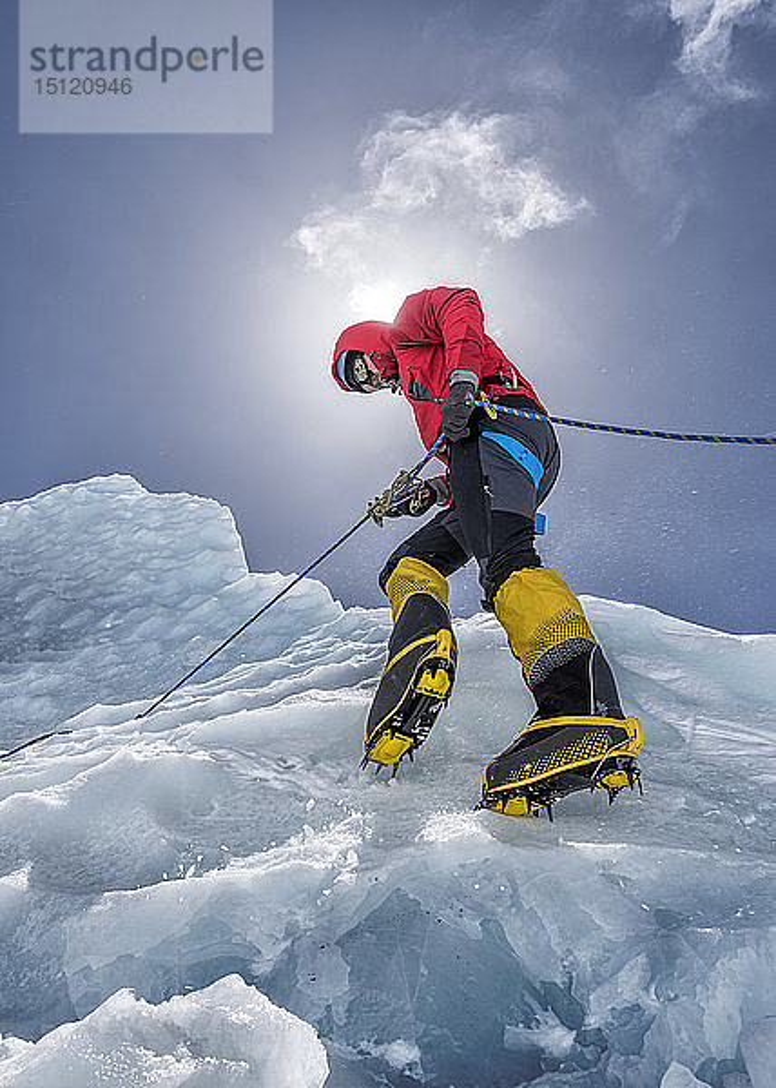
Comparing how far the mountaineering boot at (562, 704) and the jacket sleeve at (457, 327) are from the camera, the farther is the jacket sleeve.
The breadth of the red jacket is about 1.9 feet.
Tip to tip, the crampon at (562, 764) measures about 1.1 feet.
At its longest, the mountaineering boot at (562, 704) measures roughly 1.6 feet.
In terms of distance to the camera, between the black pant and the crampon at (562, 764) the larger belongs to the black pant.
